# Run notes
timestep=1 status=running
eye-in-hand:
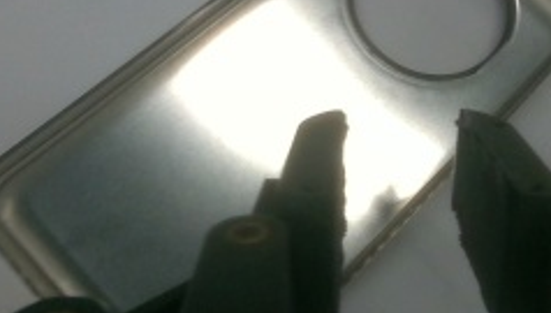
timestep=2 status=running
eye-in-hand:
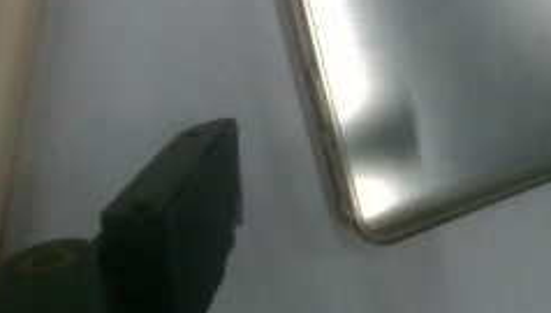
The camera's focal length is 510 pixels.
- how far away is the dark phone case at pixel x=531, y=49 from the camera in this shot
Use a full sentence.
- The distance between the lens and the dark phone case at pixel x=531, y=49 is 6in.
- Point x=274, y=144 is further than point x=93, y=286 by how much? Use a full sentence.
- From the camera, point x=274, y=144 is more distant than point x=93, y=286 by 3in.
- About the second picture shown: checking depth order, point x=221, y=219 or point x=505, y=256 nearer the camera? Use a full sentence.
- In the depth comparison of point x=221, y=219 and point x=505, y=256, the closer one is point x=221, y=219.
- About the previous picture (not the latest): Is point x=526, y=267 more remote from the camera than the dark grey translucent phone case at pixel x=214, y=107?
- no
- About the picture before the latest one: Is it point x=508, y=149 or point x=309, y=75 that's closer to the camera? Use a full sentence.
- Point x=508, y=149 and point x=309, y=75 differ in depth, and the closer of them is point x=508, y=149.
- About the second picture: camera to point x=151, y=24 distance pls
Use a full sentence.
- Point x=151, y=24 lies at roughly 5in from the camera.
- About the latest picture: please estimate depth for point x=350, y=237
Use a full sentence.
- The z-distance from the camera to point x=350, y=237 is 6in.
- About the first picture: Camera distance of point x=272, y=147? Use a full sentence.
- The camera is separated from point x=272, y=147 by 6in.
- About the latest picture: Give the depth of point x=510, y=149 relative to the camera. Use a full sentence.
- Point x=510, y=149 is at a depth of 6in.
